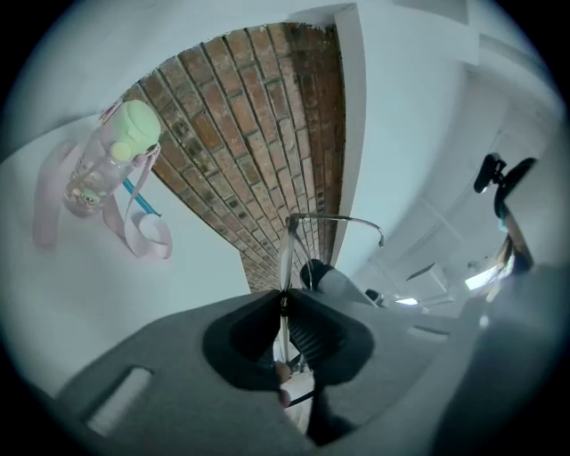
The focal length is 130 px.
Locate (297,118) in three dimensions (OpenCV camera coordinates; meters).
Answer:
(0.040, -0.380, 0.396)

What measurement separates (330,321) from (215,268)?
0.476 meters

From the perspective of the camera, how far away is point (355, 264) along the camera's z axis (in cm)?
189.2

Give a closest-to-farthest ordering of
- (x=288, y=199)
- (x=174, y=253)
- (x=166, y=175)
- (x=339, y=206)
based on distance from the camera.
(x=174, y=253) → (x=166, y=175) → (x=288, y=199) → (x=339, y=206)

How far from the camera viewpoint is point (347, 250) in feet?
4.219

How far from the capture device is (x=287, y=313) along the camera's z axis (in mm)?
103

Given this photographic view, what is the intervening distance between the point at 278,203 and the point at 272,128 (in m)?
0.339

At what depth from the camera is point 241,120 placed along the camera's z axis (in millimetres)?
333

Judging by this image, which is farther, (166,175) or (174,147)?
(166,175)

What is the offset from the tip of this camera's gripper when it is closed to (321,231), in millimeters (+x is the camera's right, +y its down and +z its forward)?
(283, -13, 1001)

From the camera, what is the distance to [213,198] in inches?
18.33

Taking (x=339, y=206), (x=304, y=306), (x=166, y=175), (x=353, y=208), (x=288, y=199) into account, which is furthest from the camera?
(x=339, y=206)

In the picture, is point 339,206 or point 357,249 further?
point 357,249

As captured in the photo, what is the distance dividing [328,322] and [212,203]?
0.537m

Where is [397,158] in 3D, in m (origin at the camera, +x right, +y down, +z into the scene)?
(0.578, -0.351, 0.539)

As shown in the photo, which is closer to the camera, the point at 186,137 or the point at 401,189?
the point at 186,137

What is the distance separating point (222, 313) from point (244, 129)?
1.525ft

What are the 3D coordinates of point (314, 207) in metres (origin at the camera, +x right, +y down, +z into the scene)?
(0.179, -0.116, 0.834)

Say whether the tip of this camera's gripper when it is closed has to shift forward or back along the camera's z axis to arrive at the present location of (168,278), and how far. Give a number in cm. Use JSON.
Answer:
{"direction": "forward", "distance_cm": 12.1}

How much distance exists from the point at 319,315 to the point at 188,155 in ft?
1.595

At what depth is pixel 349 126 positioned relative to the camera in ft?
1.384

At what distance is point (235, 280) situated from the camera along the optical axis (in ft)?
1.733

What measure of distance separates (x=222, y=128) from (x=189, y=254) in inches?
15.07

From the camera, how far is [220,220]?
21.77 inches

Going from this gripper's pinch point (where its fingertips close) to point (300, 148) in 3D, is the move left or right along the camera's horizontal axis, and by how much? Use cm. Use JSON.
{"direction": "right", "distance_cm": 4.8}

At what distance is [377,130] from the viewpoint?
373mm

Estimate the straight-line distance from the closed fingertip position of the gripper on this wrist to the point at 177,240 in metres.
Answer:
0.373
